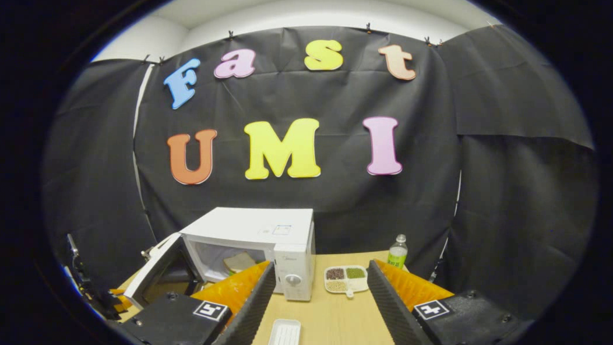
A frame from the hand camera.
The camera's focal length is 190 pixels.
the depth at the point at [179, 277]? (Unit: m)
It's about 0.392 m away.
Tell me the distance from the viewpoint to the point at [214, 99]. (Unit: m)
It's about 0.788 m away.
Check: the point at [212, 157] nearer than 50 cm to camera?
No
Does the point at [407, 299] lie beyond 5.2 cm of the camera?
Yes
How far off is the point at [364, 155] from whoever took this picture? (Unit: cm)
I'd estimate 81.4 cm.
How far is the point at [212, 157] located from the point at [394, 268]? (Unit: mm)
~900 mm
